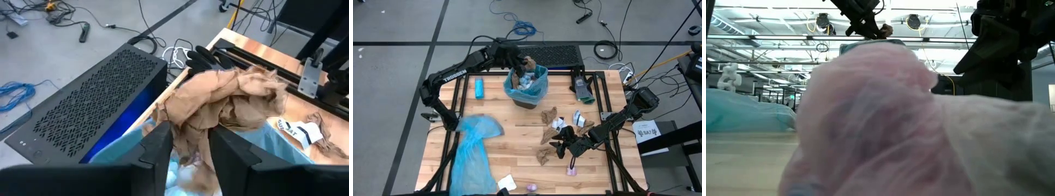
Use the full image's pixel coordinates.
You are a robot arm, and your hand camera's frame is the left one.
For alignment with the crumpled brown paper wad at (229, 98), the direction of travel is right.
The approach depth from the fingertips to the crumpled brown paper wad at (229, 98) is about 7 mm.
